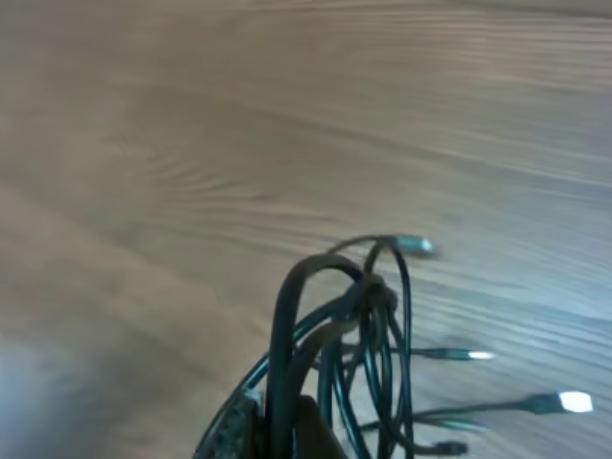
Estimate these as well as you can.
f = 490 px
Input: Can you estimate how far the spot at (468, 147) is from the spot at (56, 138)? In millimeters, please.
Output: 555 millimeters
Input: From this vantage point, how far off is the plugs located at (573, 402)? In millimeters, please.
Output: 378 millimeters
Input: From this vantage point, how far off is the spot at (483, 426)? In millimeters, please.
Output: 395 millimeters
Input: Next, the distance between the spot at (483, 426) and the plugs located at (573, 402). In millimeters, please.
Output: 69 millimeters
